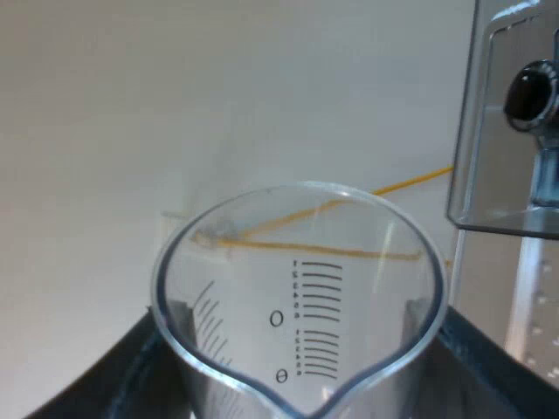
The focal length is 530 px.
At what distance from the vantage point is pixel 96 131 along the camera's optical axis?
0.924 m

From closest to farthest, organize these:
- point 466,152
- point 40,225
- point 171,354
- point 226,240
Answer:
point 171,354, point 226,240, point 466,152, point 40,225

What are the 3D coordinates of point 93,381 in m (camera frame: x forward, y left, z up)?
(0.083, 0.030, -0.025)

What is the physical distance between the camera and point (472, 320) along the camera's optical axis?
0.355 m

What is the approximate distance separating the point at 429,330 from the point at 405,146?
94.7 centimetres

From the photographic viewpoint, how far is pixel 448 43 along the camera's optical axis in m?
1.007

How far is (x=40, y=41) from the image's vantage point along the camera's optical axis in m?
0.895

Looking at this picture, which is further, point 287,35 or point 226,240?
point 287,35

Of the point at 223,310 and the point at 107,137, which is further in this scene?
the point at 107,137

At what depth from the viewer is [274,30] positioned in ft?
3.127

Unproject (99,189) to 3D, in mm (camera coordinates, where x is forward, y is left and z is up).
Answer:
(934, 328, 58)

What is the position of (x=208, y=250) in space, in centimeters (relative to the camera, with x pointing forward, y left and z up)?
(11.5, 1.7, -0.6)

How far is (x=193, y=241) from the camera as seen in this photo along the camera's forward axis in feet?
0.365

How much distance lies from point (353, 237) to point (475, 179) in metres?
0.195

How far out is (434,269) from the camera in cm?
10.4

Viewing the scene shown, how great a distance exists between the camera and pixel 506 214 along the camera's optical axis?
0.287 m

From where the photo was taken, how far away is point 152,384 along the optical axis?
8.8cm

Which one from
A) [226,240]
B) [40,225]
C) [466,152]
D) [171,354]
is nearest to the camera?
[171,354]

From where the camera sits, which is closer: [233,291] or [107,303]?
[233,291]

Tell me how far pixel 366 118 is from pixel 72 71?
1.723ft

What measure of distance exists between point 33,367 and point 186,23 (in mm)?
652

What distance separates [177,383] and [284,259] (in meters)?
0.039

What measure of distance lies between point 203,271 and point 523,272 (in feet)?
0.846
